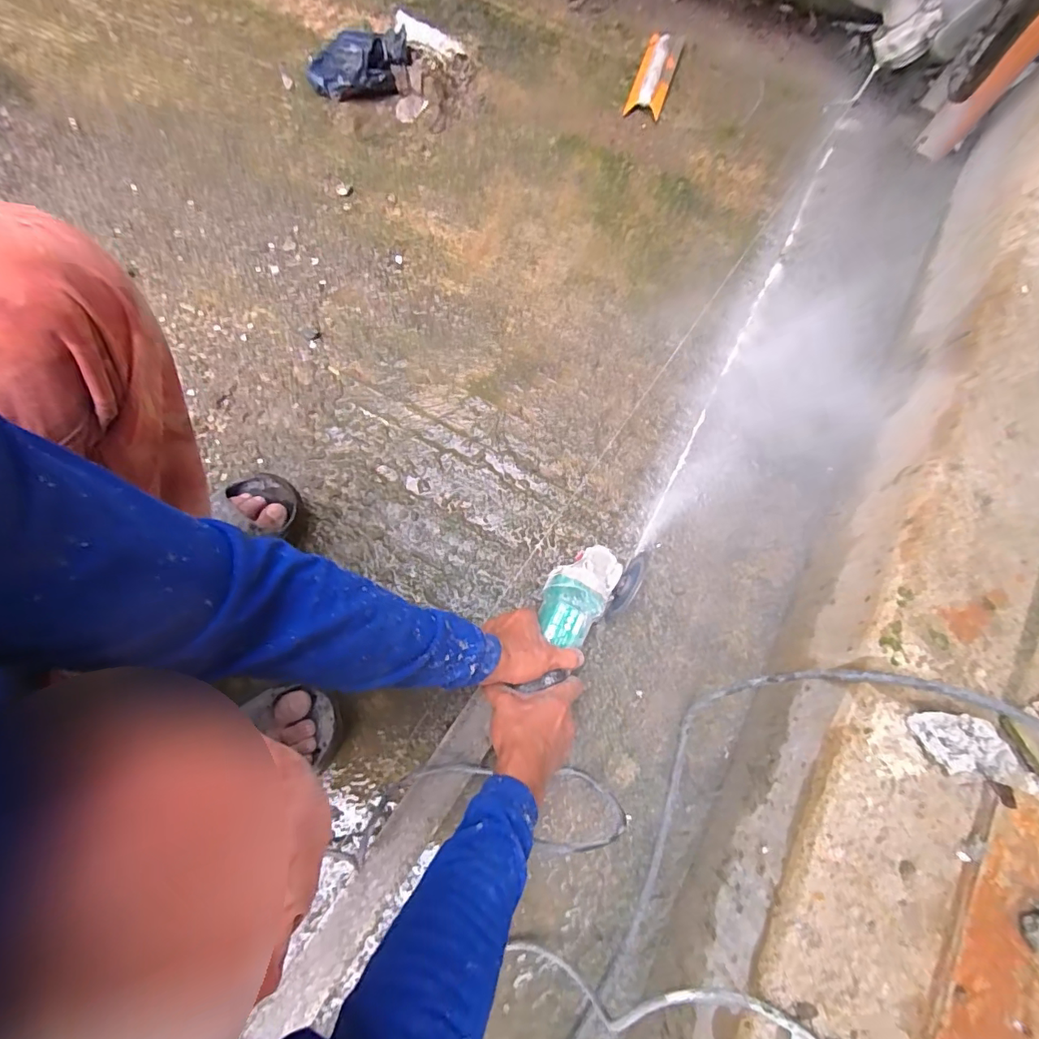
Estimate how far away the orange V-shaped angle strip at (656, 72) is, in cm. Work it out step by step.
Edges: (657, 33), (626, 116)
True size ≈ 15.0 cm
Apparent size = √((657 - 626)² + (116 - 33)²) = 89 px
Focal length ≈ 500 px
Depth = focal length · true size / apparent size = 500 · 15.0 / 89 = 84.3 cm
